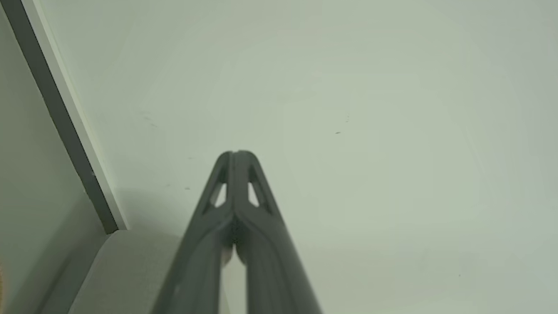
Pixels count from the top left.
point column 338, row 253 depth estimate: 35 inches.
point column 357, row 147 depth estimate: 29 inches.
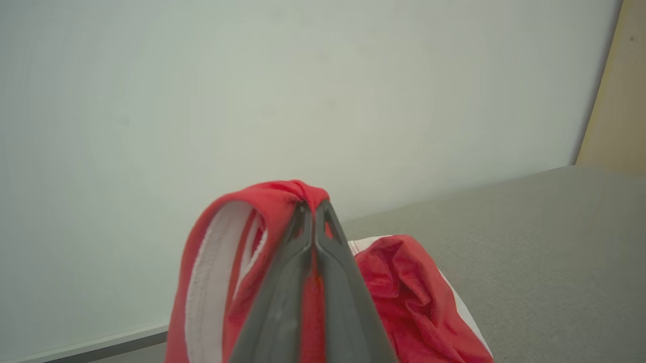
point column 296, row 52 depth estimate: 19 inches.
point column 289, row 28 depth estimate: 19 inches.
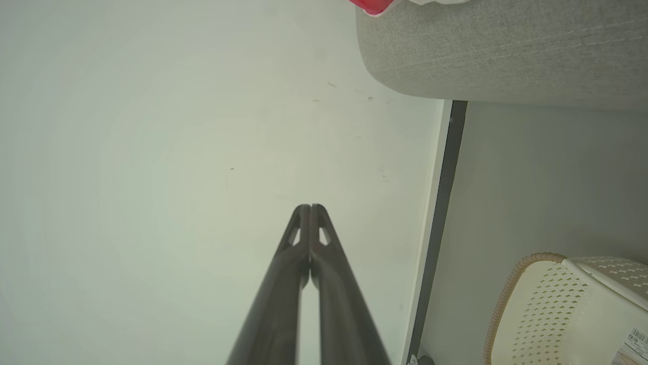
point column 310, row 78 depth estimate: 23 inches.
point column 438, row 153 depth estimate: 27 inches.
